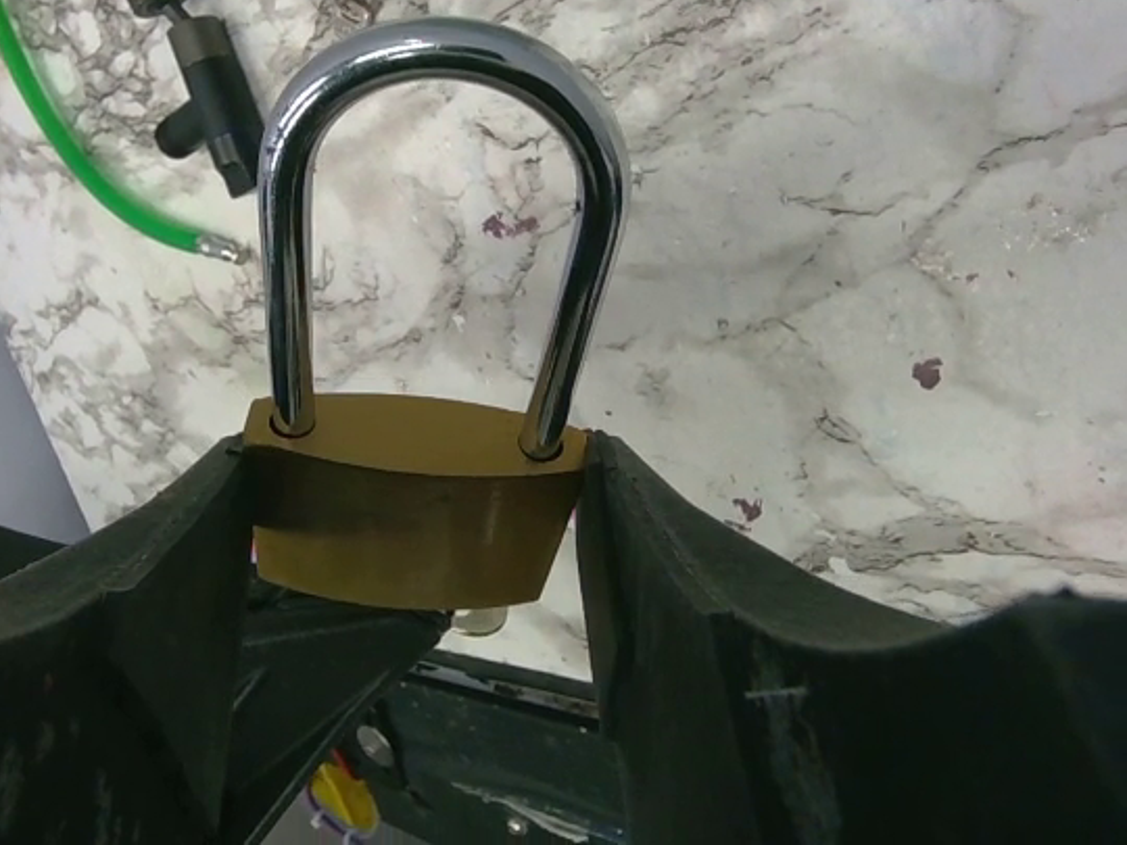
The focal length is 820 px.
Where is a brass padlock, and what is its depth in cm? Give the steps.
Location: (401, 501)
Edges: (268, 304), (591, 323)
Size in pixels = √((591 − 268)² + (323 − 304)²) = 324 px
Physical size ≈ 4.8 cm
Depth = focal length × physical size ÷ size in pixels = 820 × 4.8 ÷ 324 = 12.1 cm
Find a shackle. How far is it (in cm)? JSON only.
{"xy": [485, 53], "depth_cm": 9.7}
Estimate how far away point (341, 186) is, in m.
0.350
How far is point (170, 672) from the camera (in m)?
0.100
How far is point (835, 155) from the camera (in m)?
0.225
